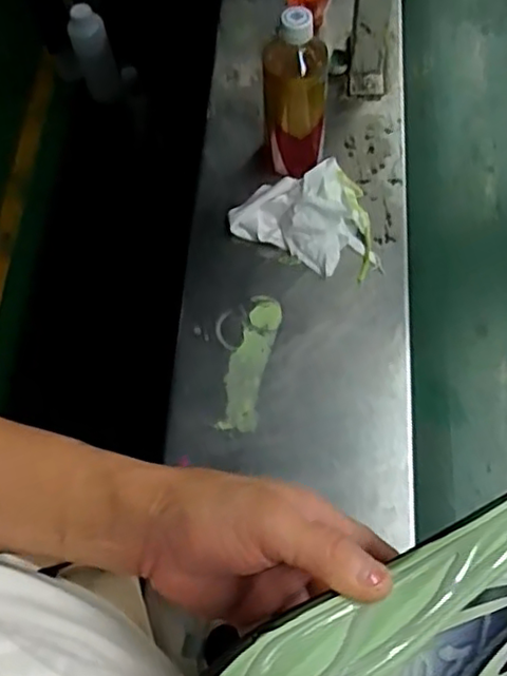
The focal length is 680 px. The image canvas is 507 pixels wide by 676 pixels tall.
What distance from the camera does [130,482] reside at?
0.329 m

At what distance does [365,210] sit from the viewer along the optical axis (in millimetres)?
747

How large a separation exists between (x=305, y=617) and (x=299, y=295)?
1.493ft

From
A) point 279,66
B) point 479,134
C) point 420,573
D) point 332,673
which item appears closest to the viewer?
point 332,673

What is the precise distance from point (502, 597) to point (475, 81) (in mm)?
716

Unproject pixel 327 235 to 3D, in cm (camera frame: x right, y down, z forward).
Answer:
(7.9, -10.9, 72.5)

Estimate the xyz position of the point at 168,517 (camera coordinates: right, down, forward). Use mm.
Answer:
(-40, 84, 314)

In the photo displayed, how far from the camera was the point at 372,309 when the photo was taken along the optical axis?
69.7 cm

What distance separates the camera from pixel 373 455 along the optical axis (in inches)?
24.77

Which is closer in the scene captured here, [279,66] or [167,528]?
[167,528]

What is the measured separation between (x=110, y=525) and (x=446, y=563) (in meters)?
0.161

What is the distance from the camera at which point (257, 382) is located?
675 mm

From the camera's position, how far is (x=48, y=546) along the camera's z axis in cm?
33.6

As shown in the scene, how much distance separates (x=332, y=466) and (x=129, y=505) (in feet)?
1.078

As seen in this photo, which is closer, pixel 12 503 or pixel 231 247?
pixel 12 503

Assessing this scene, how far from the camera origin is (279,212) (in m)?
0.736

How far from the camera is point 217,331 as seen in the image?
2.281 ft

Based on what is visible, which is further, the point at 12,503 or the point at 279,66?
the point at 279,66

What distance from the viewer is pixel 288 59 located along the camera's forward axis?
0.651 meters

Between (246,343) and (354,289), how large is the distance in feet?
0.420

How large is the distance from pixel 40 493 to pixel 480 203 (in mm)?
621

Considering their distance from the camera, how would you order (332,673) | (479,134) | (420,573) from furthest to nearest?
(479,134), (420,573), (332,673)

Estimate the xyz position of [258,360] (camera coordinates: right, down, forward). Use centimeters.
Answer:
(0.5, 2.3, 68.4)
